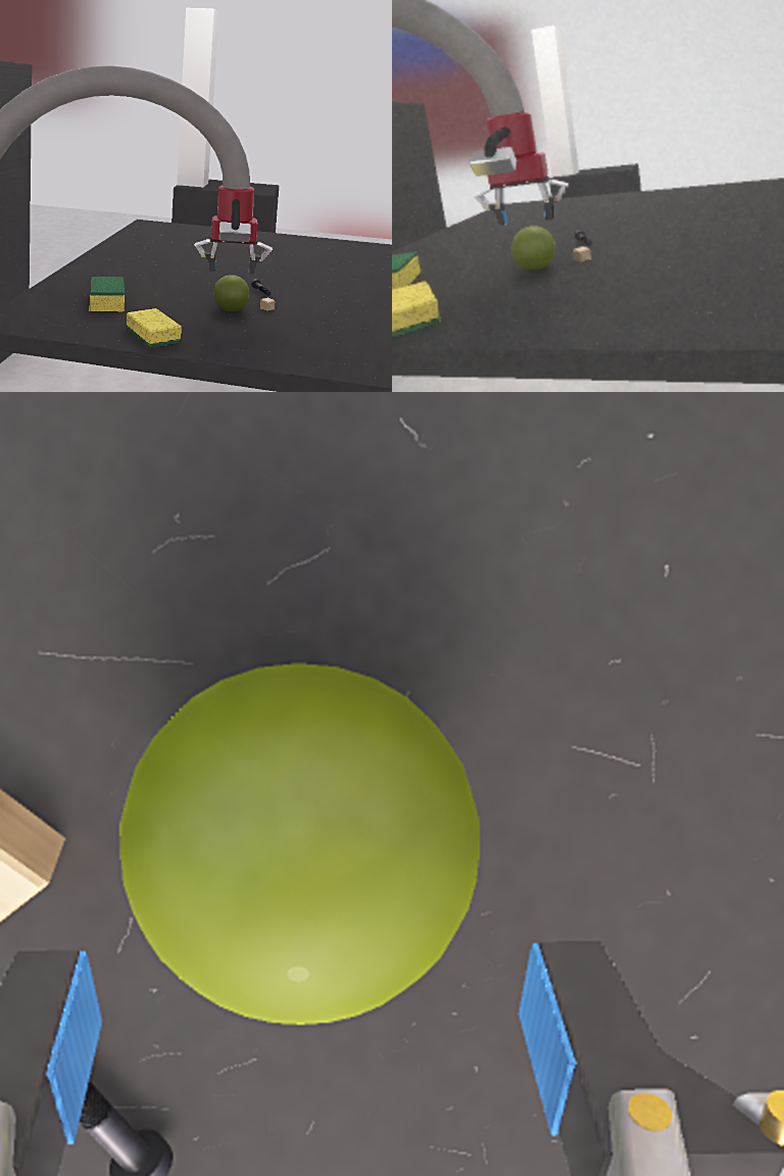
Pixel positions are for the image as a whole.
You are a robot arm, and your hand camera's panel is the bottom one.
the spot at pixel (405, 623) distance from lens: 0.176 metres
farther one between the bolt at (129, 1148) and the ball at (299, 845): the bolt
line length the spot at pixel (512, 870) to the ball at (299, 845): 0.096 metres
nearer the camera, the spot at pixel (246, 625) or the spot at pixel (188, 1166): the spot at pixel (246, 625)
